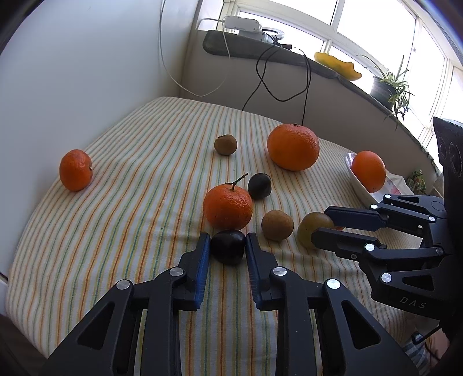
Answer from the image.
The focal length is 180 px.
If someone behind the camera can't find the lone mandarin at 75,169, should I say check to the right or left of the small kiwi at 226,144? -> left
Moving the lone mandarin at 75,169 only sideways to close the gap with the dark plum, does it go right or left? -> right
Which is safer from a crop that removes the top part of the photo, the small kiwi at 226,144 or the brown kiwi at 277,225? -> the brown kiwi
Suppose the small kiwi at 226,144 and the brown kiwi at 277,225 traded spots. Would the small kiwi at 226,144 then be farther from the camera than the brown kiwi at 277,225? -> no
